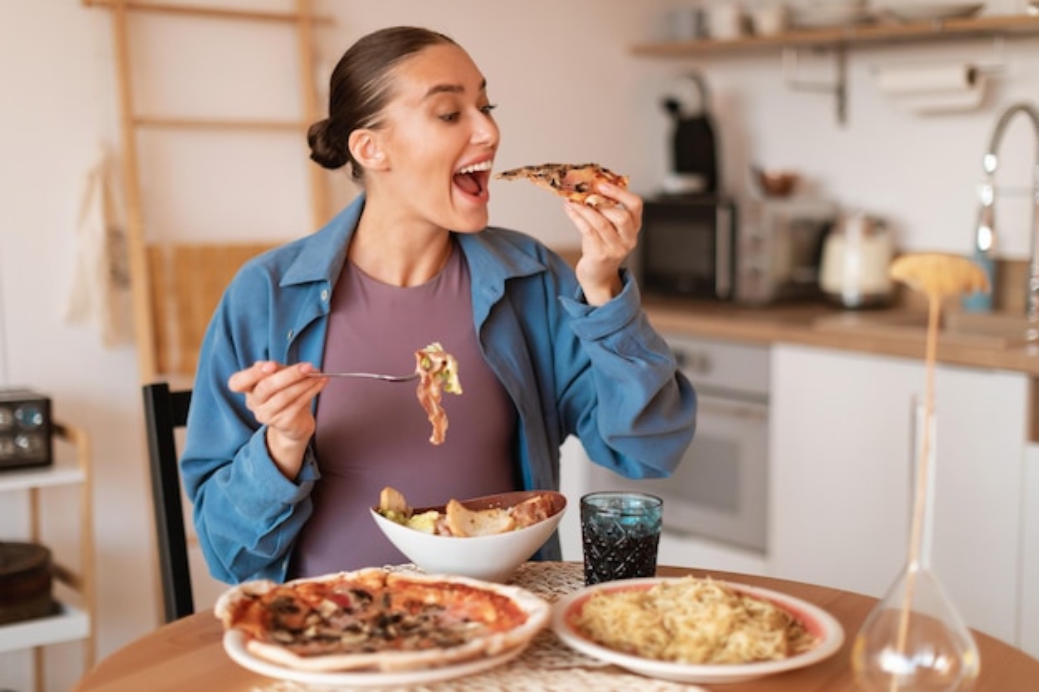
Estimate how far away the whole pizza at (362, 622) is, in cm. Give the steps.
Endpoints: (215, 616), (551, 616)
Real size ~ 32.1 cm
Size in the image = 551 - 215 = 336 px
Focal length ~ 1210 px
Distance = focal length * real size / size in the image = 1210 * 32.1 / 336 = 115.6 cm
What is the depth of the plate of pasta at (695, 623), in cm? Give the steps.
Endpoints: (552, 629), (842, 629)
Real size ~ 27.8 cm
Size in the image = 842 - 552 = 290 px
Distance = focal length * real size / size in the image = 1210 * 27.8 / 290 = 116.0 cm
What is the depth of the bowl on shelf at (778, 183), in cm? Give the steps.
Endpoints: (751, 173), (800, 179)
Real size ~ 15.4 cm
Size in the image = sqrt((800 - 751)**2 + (179 - 173)**2) = 49 px
Distance = focal length * real size / size in the image = 1210 * 15.4 / 49 = 380.3 cm
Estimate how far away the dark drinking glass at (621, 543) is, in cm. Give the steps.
Endpoints: (621, 491), (621, 579)
Real size ~ 9.8 cm
Size in the image = 579 - 491 = 88 px
Distance = focal length * real size / size in the image = 1210 * 9.8 / 88 = 134.8 cm
